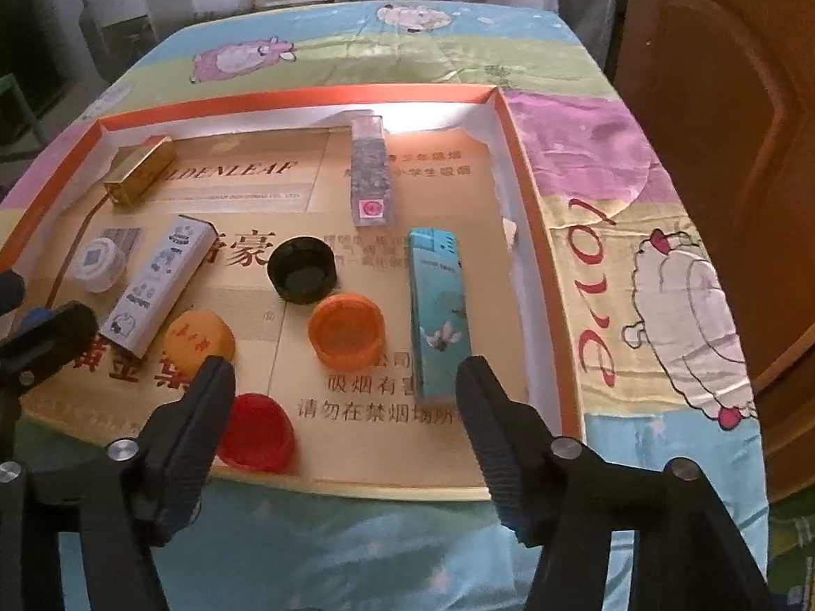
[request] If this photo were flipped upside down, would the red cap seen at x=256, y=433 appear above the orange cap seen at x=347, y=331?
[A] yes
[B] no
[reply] [A] yes
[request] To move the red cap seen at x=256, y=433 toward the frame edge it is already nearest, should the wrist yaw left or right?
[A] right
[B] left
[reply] [A] right
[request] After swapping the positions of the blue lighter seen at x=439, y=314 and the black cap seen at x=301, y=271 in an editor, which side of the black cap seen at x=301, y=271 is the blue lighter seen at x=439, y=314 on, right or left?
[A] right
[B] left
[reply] [B] left
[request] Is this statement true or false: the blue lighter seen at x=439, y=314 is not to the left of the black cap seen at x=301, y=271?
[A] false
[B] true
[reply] [B] true
